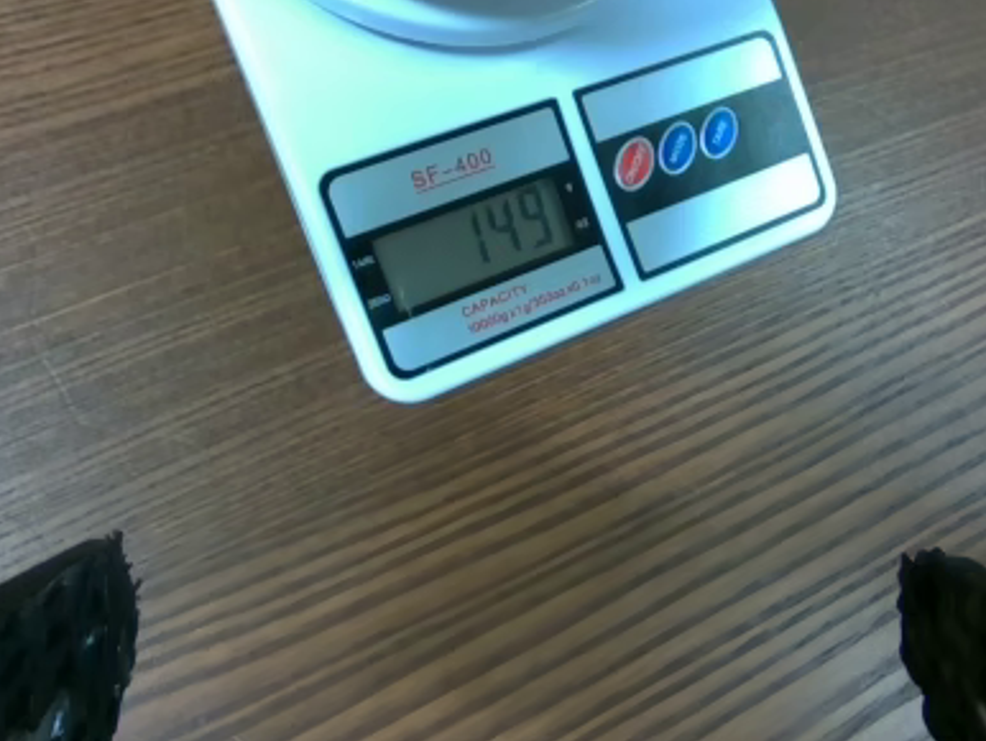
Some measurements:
### How much jaw opening does the display require in cm? Digits only.
2.0

### What's the physical length of the display in cm? Digits only.
5.0

### From where this photo was taken, how far away is the display in cm? Digits only.
21.9

